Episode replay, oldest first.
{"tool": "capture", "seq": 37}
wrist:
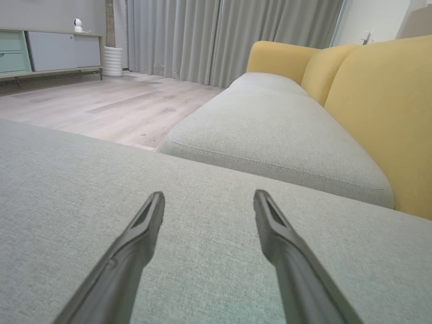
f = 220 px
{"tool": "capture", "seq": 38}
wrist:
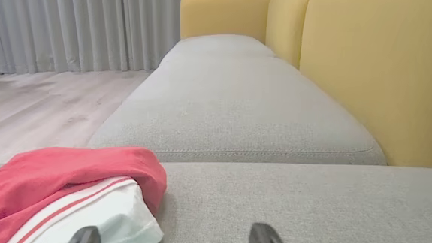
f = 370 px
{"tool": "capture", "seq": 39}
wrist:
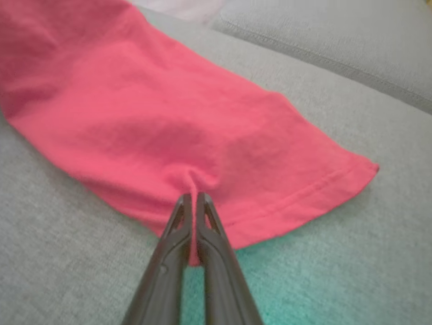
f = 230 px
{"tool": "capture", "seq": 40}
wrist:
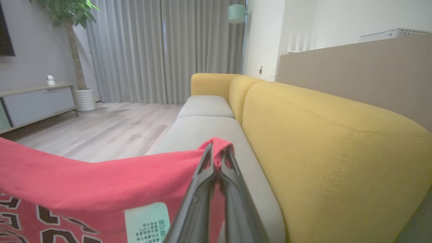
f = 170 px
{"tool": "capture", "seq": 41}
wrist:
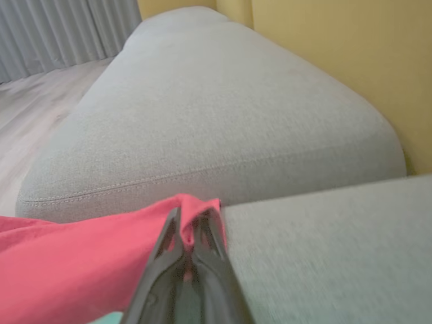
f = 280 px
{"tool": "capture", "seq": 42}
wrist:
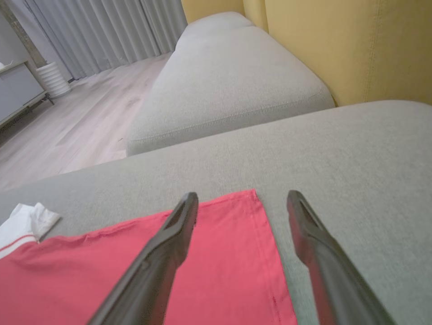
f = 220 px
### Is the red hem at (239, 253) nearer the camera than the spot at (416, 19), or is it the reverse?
the red hem at (239, 253)

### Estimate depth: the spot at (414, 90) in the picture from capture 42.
Around 42 cm.

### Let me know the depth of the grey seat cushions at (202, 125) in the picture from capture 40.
It's 121 cm away.

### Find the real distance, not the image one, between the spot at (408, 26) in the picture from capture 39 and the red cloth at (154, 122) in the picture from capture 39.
Estimated: 66 cm.

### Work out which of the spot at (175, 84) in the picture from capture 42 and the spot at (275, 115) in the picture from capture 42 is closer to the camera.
The nearer one is the spot at (275, 115) in the picture from capture 42.

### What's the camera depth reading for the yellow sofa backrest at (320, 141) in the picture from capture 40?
The camera is 43 cm from the yellow sofa backrest at (320, 141) in the picture from capture 40.

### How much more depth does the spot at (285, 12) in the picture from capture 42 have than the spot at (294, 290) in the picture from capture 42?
Approximately 72 cm.

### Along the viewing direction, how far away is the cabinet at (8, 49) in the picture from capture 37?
Close to 166 cm.

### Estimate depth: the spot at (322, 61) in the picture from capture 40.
Looks like 90 cm.

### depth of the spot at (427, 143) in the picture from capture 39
Around 21 cm.

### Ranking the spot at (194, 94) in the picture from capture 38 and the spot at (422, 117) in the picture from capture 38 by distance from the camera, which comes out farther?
The spot at (194, 94) in the picture from capture 38 is further away.

